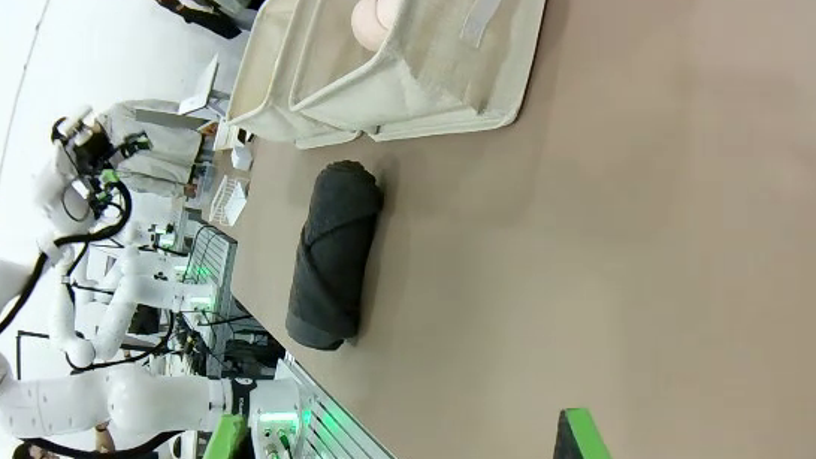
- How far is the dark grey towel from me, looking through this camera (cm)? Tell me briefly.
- Roughly 57 centimetres.
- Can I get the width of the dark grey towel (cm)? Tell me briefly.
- Looks like 8 centimetres.
